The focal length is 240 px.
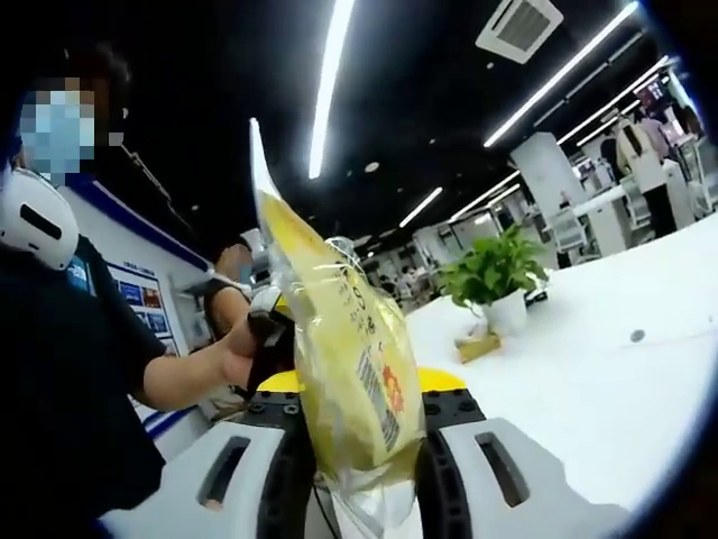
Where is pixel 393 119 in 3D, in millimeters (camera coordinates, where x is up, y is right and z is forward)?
(1891, 420, 2652)

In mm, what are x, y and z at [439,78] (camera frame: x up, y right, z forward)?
(2222, 930, 2055)

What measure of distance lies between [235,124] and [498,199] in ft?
17.156

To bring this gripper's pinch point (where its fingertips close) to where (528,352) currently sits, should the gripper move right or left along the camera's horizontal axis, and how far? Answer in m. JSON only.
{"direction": "right", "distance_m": 0.408}

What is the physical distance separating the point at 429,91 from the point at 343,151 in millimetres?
1416

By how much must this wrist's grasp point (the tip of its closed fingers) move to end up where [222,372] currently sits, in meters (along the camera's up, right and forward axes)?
(-0.059, -0.159, 0.076)

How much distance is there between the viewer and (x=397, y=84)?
2.090m

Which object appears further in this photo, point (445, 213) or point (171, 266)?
point (445, 213)

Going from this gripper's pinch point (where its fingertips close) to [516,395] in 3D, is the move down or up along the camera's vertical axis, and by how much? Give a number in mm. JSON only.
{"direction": "down", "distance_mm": 200}

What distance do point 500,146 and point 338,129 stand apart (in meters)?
3.623

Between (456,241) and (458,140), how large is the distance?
2.348m

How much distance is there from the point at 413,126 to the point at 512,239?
115.93 inches

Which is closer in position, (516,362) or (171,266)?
(516,362)

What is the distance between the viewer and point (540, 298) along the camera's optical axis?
67.9 cm

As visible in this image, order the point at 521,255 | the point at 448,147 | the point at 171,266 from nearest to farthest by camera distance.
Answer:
1. the point at 521,255
2. the point at 171,266
3. the point at 448,147

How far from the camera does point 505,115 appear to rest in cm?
283.3

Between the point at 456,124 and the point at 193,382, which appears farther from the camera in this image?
the point at 456,124

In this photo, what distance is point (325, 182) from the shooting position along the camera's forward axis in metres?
3.475

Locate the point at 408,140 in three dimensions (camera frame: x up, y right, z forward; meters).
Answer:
(1.848, 0.714, 3.142)

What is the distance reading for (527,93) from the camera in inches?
89.96

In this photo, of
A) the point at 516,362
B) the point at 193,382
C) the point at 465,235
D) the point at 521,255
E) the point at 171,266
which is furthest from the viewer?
the point at 465,235

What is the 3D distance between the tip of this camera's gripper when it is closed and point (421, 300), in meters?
5.227

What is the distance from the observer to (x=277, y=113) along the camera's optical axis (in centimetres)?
194.7

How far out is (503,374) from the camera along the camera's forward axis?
438mm

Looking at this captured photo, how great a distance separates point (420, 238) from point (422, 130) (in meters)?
2.763

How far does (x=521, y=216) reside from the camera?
4.321m

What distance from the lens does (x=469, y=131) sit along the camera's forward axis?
3203 millimetres
